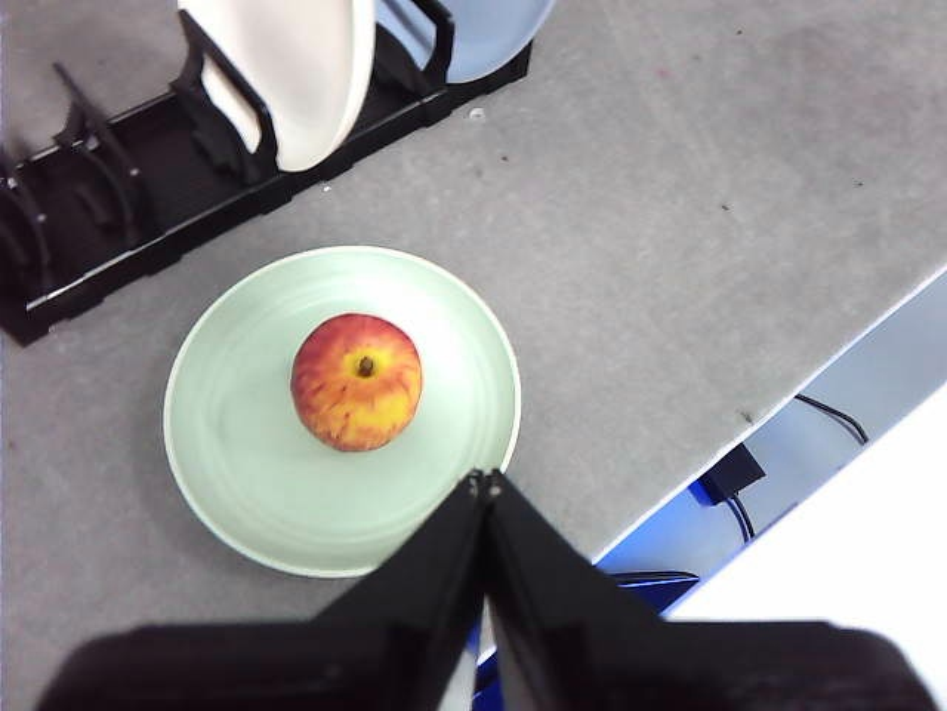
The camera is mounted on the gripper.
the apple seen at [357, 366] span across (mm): 70
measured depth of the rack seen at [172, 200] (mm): 448
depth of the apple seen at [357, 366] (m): 0.350
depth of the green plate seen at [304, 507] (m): 0.374
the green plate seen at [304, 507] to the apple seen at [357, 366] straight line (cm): 8.9
